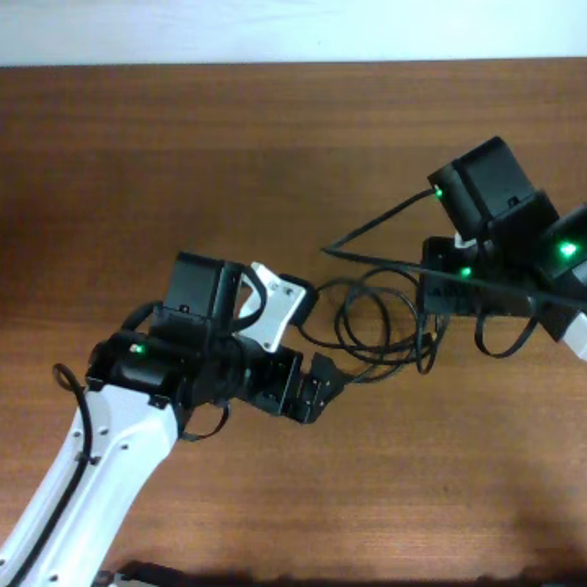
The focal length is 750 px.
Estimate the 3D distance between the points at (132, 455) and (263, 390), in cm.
21.1
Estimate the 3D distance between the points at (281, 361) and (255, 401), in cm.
4.9
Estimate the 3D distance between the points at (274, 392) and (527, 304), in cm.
30.8
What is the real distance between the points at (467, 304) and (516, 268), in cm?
15.4
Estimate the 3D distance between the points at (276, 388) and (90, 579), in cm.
25.9
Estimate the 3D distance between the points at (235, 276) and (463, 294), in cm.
19.4
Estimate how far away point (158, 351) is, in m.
0.558
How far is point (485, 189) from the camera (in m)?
0.515
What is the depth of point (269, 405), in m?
0.702
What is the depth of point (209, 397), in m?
0.596
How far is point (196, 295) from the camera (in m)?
0.609
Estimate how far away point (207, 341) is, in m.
0.607
